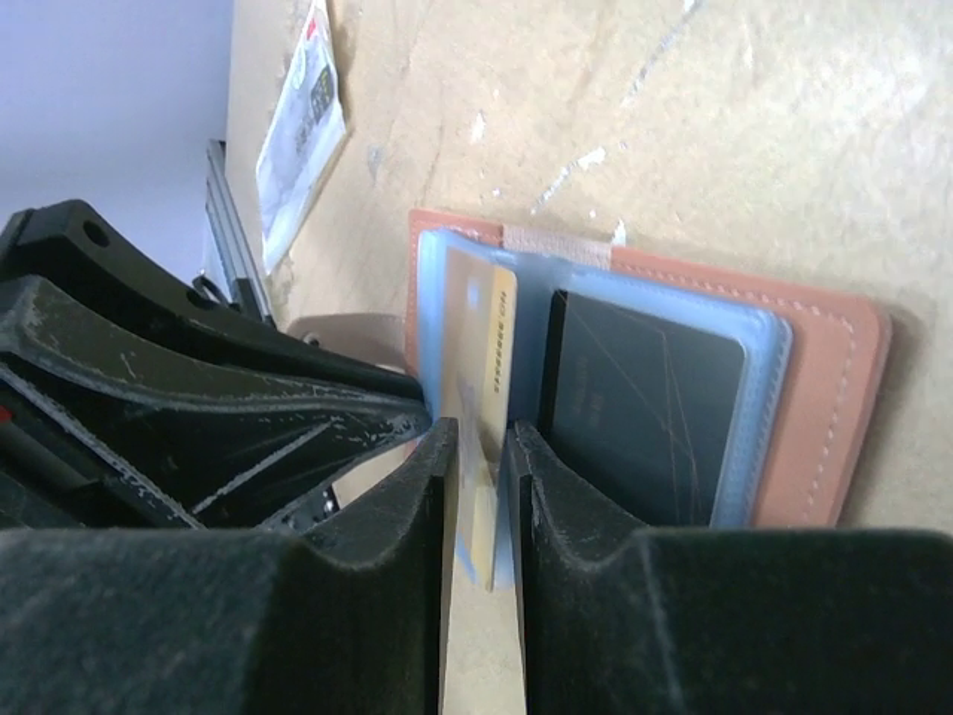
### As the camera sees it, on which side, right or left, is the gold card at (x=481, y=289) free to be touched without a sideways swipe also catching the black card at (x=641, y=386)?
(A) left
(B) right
(A)

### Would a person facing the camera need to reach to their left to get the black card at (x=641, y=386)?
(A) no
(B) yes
(B)

